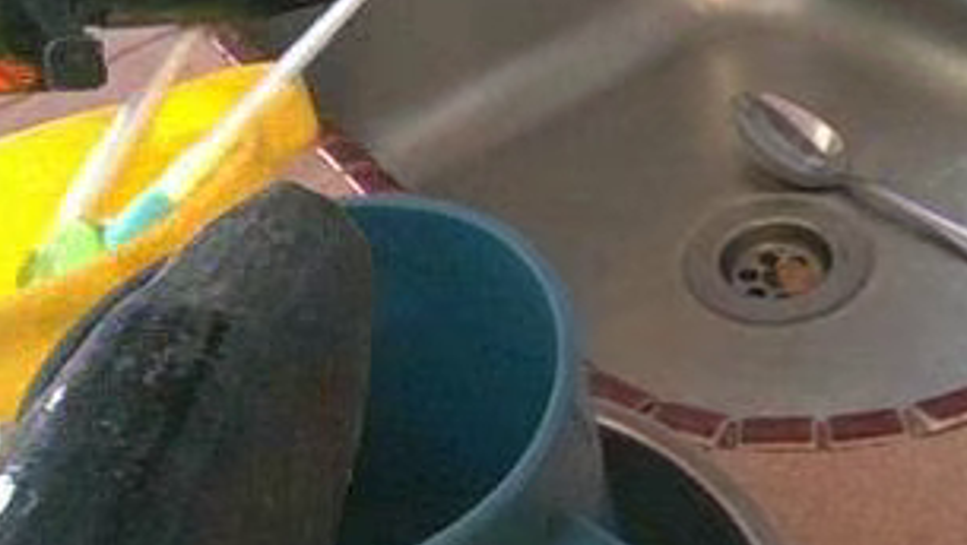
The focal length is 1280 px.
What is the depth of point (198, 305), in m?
0.075
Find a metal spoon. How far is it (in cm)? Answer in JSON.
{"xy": [791, 137], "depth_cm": 61.1}
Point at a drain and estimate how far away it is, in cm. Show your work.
Position in the image: (775, 258)
Endpoints: (683, 262), (870, 262)
Size in the image = 870 - 683 = 187 px
Physical size ≈ 8.3 cm
Distance = focal length · physical size / size in the image = 1280 · 8.3 / 187 = 56.8 cm
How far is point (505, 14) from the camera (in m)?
0.649
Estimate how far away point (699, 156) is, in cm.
63.3
